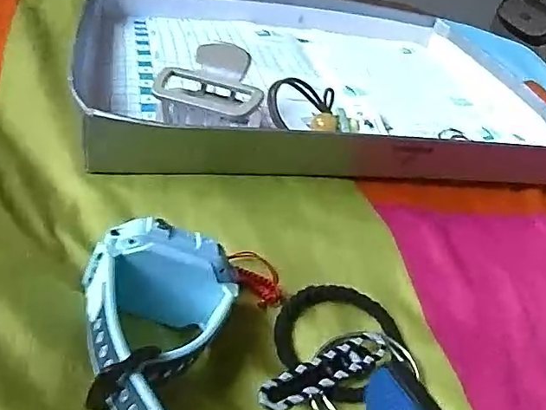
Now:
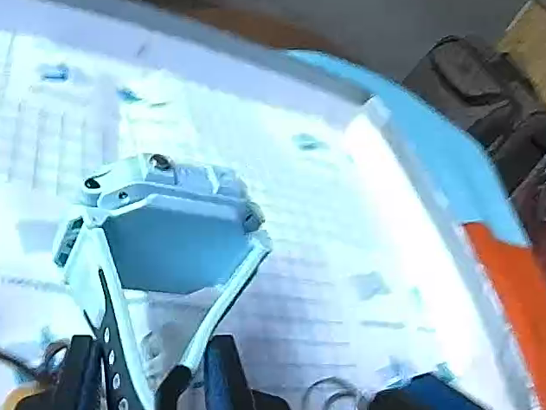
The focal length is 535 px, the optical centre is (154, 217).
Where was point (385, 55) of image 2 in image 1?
hidden
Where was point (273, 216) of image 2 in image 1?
[397, 79]
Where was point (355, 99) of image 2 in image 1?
[428, 24]
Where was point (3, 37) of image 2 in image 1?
[226, 23]
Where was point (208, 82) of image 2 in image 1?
[342, 31]
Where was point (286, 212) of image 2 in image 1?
[404, 77]
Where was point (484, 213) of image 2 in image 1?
[535, 80]
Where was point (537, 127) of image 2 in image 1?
out of view
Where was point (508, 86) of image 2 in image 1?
out of view
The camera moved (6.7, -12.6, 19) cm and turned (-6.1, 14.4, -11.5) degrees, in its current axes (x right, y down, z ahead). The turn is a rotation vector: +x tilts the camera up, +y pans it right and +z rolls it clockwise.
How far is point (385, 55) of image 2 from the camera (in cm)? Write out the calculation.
Same point in image 1: hidden, so can't triangulate
Estimated depth ≈ 203.9 cm
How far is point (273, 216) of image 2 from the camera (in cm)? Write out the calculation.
Same point in image 1: (397, 79)
Lens distortion: too large to triangulate
Estimated depth ≈ 24.2 cm
